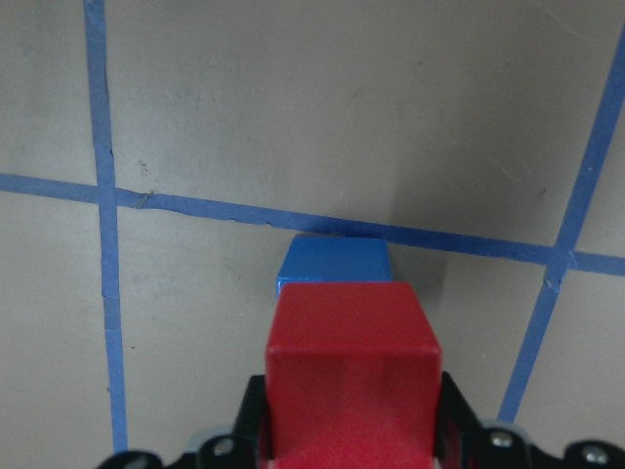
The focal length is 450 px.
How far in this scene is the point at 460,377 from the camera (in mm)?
259

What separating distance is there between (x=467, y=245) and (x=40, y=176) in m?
0.226

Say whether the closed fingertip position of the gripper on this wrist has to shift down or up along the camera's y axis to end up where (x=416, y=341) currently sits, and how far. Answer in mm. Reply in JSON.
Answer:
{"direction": "up", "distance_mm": 27}

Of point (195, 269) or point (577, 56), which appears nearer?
point (577, 56)

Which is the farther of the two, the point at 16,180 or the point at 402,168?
the point at 16,180

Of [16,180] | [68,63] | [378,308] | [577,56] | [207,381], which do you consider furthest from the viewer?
[207,381]

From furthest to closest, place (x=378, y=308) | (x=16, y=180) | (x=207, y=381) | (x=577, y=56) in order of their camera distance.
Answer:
(x=207, y=381) > (x=16, y=180) > (x=577, y=56) > (x=378, y=308)

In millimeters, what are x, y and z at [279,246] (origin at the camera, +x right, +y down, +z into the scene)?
(-18, 6, 241)

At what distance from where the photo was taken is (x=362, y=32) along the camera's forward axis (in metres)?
0.201

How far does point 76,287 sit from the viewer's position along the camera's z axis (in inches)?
10.34

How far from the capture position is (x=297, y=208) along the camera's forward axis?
0.233m

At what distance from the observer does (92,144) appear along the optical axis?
0.231m

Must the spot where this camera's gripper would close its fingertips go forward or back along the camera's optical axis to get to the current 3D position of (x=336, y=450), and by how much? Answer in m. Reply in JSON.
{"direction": "back", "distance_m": 0.026}

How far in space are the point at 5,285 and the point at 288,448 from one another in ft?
0.728

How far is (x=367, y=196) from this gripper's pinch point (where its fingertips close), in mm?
103

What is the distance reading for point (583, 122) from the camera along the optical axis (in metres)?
0.205

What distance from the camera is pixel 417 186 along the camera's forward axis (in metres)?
0.223

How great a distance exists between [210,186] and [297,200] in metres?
0.045

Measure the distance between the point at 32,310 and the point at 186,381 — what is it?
101 millimetres

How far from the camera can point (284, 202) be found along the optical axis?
232 millimetres

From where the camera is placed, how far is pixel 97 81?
0.220m

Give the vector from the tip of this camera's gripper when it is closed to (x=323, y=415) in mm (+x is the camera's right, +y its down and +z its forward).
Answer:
(-9, -5, -28)

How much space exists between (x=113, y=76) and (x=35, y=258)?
11.6cm

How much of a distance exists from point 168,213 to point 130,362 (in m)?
0.103

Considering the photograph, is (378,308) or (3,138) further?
(3,138)

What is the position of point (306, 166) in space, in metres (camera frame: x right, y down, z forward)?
(-0.004, -0.034, 0.225)

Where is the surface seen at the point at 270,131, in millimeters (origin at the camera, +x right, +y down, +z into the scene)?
(-22, -50, 220)
